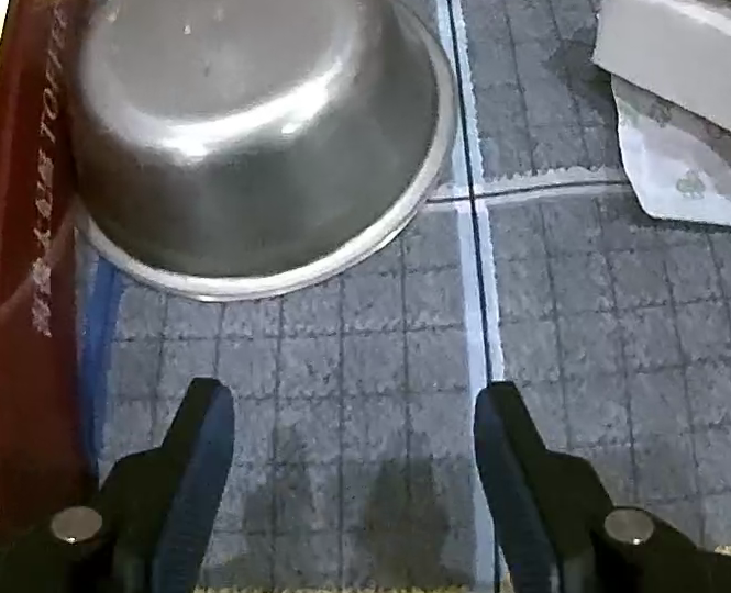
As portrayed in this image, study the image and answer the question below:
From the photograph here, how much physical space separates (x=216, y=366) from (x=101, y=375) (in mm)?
33

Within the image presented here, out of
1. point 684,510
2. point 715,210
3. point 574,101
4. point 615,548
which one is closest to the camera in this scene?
point 615,548

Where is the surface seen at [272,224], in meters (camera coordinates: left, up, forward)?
(0.024, 0.019, 0.174)

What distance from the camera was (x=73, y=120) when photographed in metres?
0.171

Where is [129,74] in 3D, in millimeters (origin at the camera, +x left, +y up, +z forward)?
(62, 57, 162)

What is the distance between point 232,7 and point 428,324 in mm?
100

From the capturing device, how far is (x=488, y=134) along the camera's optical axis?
7.64 inches

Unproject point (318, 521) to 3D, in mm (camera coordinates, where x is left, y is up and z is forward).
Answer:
(11, -55, 158)

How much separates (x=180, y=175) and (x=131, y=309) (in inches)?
1.78

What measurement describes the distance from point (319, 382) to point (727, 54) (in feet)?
0.447

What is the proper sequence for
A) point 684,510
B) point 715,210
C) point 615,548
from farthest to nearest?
point 715,210 > point 684,510 > point 615,548

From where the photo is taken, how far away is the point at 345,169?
173 millimetres

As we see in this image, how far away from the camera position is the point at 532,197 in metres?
0.185

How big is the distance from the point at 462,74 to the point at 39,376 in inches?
6.01

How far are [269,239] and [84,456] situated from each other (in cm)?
7.7

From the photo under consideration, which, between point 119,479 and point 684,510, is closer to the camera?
point 119,479

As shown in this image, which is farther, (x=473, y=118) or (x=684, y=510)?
(x=473, y=118)

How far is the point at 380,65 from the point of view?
170mm

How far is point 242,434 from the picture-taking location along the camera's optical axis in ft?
0.549

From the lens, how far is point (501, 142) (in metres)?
0.192

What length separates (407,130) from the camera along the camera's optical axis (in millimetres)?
183

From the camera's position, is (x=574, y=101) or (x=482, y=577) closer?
(x=482, y=577)

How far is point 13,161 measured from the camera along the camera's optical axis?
15.7cm
